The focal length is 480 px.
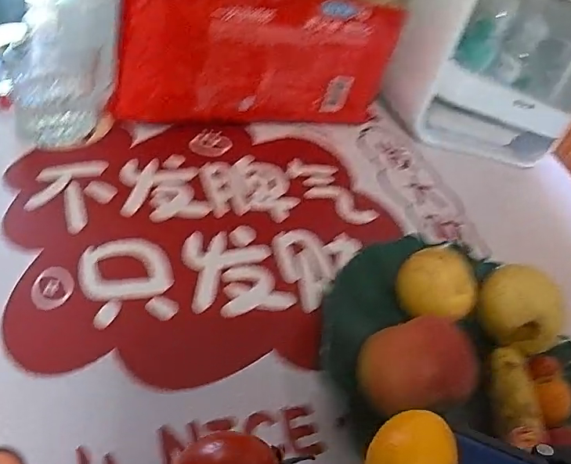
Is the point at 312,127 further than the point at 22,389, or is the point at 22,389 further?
the point at 312,127

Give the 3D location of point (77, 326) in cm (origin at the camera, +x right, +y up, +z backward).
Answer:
(-12.3, -5.3, -26.3)

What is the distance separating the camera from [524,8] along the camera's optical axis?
0.462 meters

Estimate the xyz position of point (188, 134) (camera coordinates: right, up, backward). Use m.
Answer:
(-0.087, 0.094, -0.442)

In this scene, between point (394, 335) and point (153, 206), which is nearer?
point (394, 335)

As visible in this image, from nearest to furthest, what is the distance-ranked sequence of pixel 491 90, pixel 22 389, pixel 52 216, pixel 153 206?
pixel 22 389
pixel 52 216
pixel 153 206
pixel 491 90

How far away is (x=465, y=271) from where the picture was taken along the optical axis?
1.059 feet

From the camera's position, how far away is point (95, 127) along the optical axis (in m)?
0.420

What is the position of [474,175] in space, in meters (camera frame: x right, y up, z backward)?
(0.228, 0.079, -0.556)

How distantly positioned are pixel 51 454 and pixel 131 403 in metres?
0.052

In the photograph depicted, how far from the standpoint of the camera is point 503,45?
1.616 feet

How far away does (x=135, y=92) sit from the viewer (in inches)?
16.06

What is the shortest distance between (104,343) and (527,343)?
0.960ft

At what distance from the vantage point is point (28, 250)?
29.5 centimetres

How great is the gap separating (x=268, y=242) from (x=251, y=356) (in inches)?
4.00

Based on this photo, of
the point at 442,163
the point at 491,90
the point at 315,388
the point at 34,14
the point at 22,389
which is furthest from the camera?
the point at 442,163

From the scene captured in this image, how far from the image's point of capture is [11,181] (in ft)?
1.121

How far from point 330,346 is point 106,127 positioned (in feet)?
0.962

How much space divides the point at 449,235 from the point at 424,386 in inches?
9.25

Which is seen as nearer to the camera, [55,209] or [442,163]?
[55,209]

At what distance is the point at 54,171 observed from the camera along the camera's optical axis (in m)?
0.361

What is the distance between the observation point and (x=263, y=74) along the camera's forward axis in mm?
437

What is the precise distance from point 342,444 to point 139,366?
12.6 centimetres
